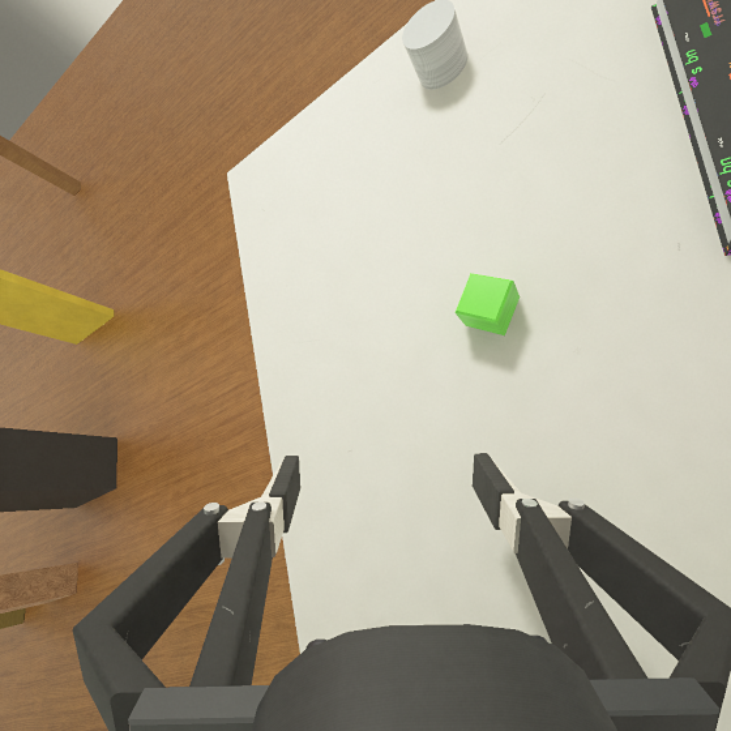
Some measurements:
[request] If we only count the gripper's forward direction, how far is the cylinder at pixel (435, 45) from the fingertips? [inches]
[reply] 5.3 in or so.
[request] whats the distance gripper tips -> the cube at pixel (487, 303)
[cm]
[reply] 9.5 cm away.
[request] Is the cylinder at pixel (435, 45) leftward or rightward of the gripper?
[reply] Right!
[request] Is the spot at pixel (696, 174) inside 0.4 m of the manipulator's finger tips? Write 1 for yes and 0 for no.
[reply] 1
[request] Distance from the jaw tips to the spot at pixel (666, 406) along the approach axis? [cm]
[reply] 0.6 cm or so.
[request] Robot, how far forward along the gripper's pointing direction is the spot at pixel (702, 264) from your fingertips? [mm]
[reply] 26 mm in the pointing direction.
